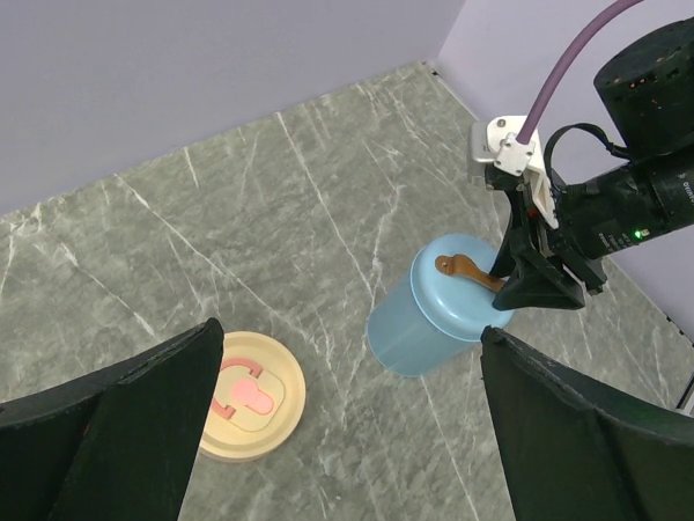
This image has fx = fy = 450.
- What's the straight-line gap from fingertip to the beige round container at pixel (258, 402)?
[A] 150 millimetres
[B] 293 millimetres
- B
- How far are the fingers' ends from the light blue cylinder at pixel (435, 313)?
[A] 165 millimetres
[B] 100 millimetres
[C] 271 millimetres
- C
